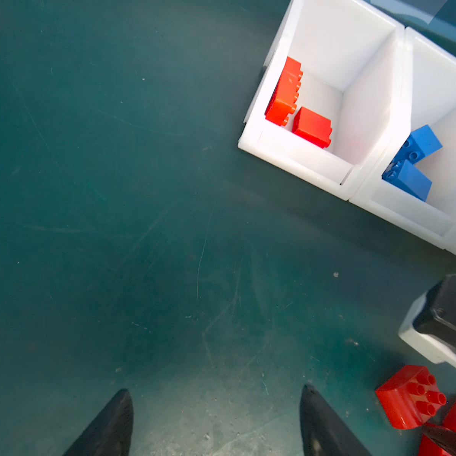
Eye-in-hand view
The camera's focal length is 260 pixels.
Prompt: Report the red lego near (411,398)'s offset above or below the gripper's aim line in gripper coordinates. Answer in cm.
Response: Shift 11.9 centimetres down.

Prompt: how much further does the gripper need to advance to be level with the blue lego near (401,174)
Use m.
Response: Looks like 0.200 metres.

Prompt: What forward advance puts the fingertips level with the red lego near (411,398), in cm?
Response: 6.9 centimetres or so.

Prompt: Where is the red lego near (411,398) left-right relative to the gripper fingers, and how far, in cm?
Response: Estimate: 16.2 centimetres right.

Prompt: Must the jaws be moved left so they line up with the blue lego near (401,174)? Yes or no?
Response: No

